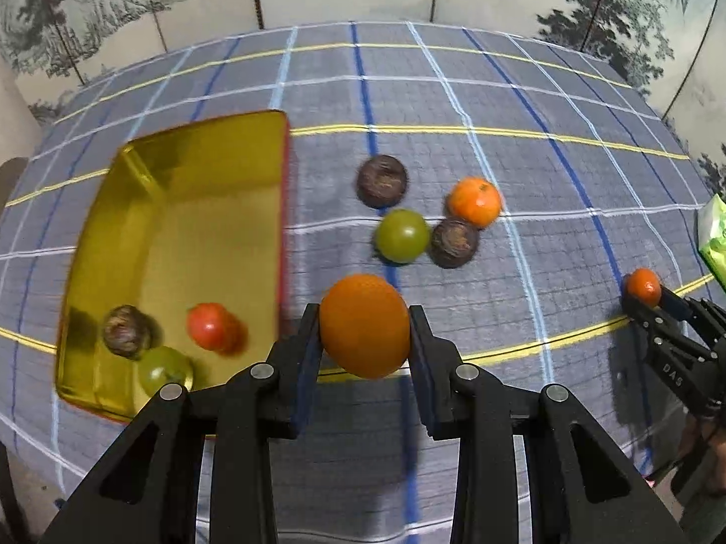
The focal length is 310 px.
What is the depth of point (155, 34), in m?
0.767
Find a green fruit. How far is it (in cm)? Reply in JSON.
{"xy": [401, 236], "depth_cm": 19.2}
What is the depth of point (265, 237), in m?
0.224
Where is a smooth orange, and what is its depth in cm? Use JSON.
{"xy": [362, 313], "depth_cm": 10.0}
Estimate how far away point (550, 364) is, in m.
0.171
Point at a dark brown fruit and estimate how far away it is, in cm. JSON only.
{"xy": [382, 182], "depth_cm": 22.6}
